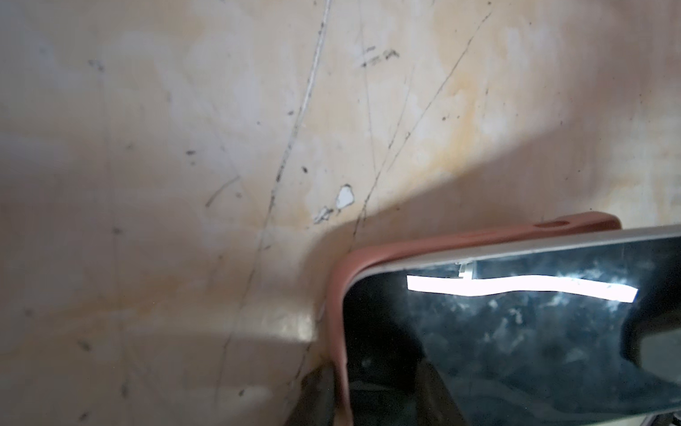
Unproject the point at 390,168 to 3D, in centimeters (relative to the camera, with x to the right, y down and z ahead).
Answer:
(1.8, -1.4, 10.4)

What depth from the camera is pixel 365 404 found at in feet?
0.305

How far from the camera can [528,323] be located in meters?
0.095

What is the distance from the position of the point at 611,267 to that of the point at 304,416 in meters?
0.105

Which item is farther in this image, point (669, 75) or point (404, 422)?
point (669, 75)

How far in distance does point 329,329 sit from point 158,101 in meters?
0.072

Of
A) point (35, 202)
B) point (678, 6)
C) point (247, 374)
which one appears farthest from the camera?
point (678, 6)

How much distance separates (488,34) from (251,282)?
12.7cm

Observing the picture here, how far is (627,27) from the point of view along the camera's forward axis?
0.588 ft

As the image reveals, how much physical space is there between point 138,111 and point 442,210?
0.321ft

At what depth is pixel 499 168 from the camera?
0.131 metres

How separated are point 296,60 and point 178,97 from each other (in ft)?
0.103

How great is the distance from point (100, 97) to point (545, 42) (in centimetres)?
17.5

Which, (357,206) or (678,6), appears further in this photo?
(678,6)

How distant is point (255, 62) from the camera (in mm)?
81

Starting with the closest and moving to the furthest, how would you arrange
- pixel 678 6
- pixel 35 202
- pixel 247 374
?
pixel 35 202 → pixel 247 374 → pixel 678 6

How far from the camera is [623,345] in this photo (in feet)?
0.329

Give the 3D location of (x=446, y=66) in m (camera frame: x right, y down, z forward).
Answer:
(0.041, -0.052, 0.111)

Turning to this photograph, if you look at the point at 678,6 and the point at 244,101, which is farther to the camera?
the point at 678,6

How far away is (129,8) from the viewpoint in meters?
0.070

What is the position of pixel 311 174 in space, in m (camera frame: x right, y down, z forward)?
(-0.008, -0.011, 0.091)

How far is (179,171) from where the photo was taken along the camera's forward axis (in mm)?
77

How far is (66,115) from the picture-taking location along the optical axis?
0.221 ft
